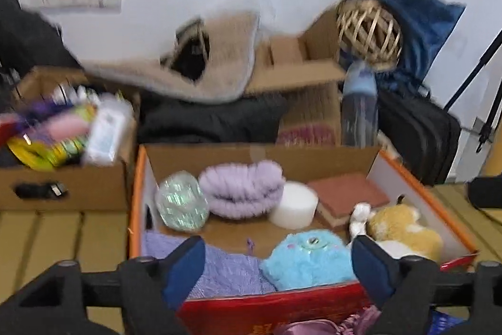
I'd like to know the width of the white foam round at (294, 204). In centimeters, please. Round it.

Approximately 5 centimeters.

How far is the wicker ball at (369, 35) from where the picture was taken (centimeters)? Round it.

It's about 84 centimeters away.

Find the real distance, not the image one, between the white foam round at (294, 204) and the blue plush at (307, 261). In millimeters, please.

~103 millimeters

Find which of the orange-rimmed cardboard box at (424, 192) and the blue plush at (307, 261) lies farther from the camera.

The orange-rimmed cardboard box is further.

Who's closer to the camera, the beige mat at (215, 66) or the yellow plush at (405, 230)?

The yellow plush sits closer.

